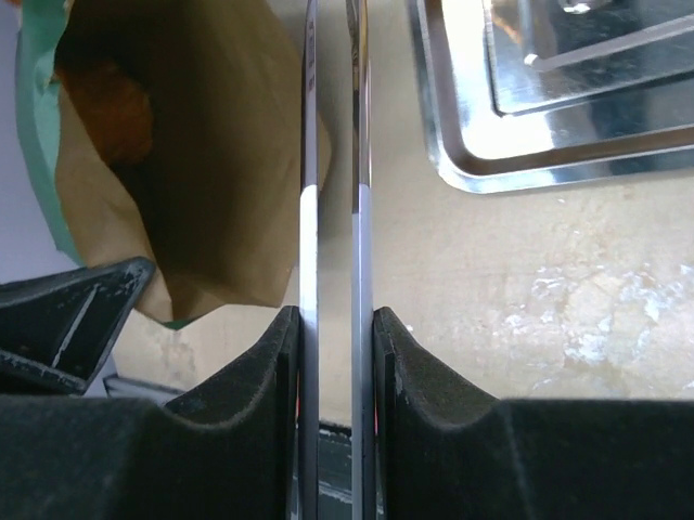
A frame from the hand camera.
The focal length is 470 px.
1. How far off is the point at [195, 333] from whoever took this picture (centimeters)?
Its depth is about 55.9 centimeters.
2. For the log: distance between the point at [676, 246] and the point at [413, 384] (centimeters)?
My estimate is 21.8 centimeters.
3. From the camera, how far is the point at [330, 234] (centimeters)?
38.3 centimeters from the camera.
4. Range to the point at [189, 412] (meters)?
About 0.070 meters from the camera.
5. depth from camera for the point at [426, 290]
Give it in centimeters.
I'd estimate 33.8 centimeters.
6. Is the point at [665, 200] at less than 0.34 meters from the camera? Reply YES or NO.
YES
